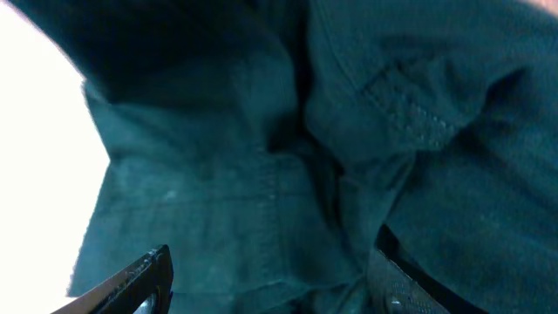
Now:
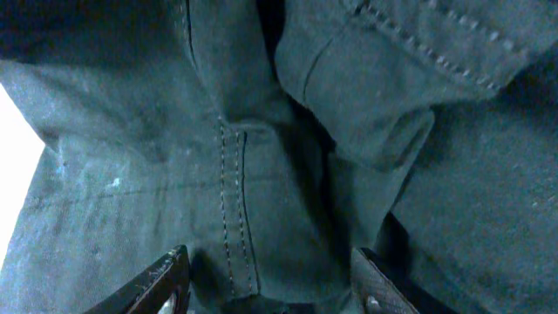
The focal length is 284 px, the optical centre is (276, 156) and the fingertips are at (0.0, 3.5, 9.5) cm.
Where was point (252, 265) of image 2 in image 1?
[280, 260]
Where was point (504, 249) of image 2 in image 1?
[463, 250]
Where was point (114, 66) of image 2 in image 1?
[181, 109]
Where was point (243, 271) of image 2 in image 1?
[273, 264]
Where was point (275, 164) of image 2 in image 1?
[302, 184]
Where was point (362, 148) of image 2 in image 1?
[364, 175]
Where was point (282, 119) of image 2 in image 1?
[307, 153]
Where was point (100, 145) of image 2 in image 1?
[159, 165]
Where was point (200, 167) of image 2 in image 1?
[242, 184]
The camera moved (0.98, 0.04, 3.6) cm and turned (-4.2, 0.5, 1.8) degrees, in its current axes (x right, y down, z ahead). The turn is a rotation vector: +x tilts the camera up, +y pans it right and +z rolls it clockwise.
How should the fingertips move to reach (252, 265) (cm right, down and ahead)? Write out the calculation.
Same point in image 1: (280, 260)
Lens distortion: small
With the camera's turn undone = (280, 260) rotated by (4.2, -0.5, -1.8) degrees = (280, 237)
Disparity in x = 280 - 252 = 28 px
Pixels from centre = 280 - 276 = 4 px
Depth = (focal length * move right - pixels from centre * move ahead) / disparity = (284 * 0.98 - 4 * 3.6) / 28 = (278.32 - 14.4) / 28 = 263.92 / 28 = 9.4 cm
Right of the camera = (x - centre x) * depth / focal length = (252 - 276) * 9.4 / 284 = -0.8 cm
Down from the camera = (y - centre y) * depth / focal length = (265 - 156) * 9.4 / 284 = 3.6 cm
From the fingertips = (right, down, depth) - fingertips = (-0.8, 3.6, 9.4) - (0.0, 3.5, 9.5) = (-0.8, 0.1, -0.1) cm
Between the fingers? yes
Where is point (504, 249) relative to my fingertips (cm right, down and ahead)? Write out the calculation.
Same point in image 1: (463, 250)
Lens distortion: small
With the camera's turn undone = (463, 250) rotated by (4.2, -0.5, -1.8) degrees = (458, 221)
Disparity in x = 458 - 504 = -46 px
Pixels from centre = 458 - 276 = 182 px
Depth = (focal length * move right - pixels from centre * move ahead) / disparity = (284 * 0.98 - 182 * 3.6) / (-46) = (278.32 - 655.2) / (-46) = -376.88 / (-46) = 8.2 cm
Right of the camera = (x - centre x) * depth / focal length = (504 - 276) * 8.2 / 284 = 6.6 cm
Down from the camera = (y - centre y) * depth / focal length = (249 - 156) * 8.2 / 284 = 2.7 cm
From the fingertips = (right, down, depth) - fingertips = (6.6, 2.7, 8.2) - (0.0, 3.5, 9.5) = (6.6, -0.8, -1.3) cm
Between the fingers? no
